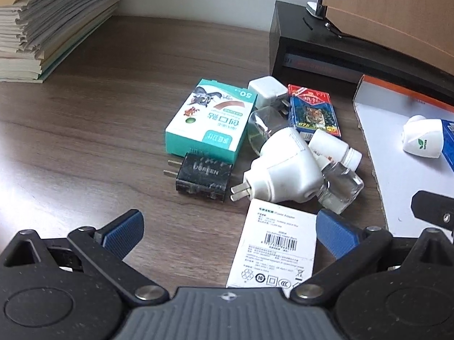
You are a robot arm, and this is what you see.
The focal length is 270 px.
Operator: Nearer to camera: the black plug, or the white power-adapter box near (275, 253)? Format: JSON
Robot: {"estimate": "white power-adapter box"}
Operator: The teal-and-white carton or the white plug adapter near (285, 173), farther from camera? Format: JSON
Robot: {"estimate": "teal-and-white carton"}
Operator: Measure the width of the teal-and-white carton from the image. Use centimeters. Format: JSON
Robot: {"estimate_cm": 7.2}
